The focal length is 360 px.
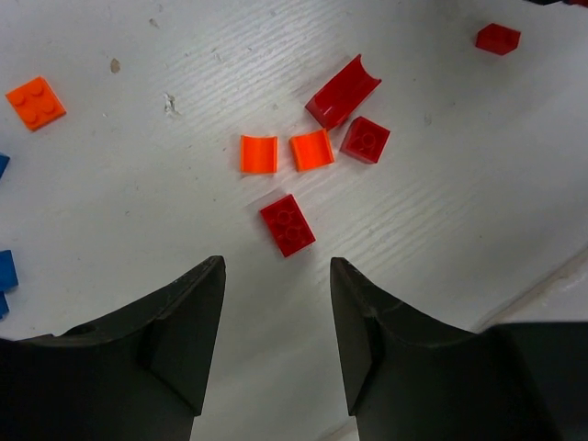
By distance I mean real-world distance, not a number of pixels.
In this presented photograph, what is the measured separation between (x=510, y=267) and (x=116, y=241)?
19.6 cm

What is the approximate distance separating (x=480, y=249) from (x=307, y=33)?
0.136 meters

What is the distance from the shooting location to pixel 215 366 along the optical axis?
6.68 inches

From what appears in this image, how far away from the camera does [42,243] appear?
0.153m

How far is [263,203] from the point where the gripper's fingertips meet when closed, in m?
0.032

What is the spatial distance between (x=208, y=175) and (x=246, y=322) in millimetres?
70

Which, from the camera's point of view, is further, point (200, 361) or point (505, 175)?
point (505, 175)

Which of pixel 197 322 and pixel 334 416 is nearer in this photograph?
pixel 197 322

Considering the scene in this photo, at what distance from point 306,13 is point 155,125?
8.4 cm

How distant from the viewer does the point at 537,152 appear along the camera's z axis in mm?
186

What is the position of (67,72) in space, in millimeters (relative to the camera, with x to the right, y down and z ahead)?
(-95, -64, 148)

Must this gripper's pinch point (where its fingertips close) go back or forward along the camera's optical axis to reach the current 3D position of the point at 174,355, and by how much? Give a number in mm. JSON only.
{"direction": "back", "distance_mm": 63}

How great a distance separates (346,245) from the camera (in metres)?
0.174

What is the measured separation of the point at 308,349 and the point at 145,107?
5.29 inches

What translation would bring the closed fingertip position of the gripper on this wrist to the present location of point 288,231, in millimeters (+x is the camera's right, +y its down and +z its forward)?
(2, -14, 11)

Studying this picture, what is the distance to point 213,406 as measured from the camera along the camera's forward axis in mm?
171

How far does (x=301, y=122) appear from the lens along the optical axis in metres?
0.165

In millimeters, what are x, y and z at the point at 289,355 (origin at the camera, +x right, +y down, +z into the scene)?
(-3, 63, 175)

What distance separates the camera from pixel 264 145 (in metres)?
0.159

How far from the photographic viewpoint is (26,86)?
5.68 inches

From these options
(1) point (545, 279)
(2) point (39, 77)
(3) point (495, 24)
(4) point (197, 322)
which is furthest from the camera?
(1) point (545, 279)

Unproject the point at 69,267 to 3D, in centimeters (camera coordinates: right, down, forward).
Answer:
(-9.9, 1.8, 15.5)

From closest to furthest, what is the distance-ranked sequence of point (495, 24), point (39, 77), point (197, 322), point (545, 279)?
point (197, 322) < point (39, 77) < point (495, 24) < point (545, 279)

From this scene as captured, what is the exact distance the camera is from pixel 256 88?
160 millimetres

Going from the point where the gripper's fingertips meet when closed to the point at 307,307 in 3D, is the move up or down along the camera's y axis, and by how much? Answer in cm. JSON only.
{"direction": "down", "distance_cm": 2.3}

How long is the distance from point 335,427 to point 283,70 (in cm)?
17.6

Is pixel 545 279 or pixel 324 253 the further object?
pixel 545 279
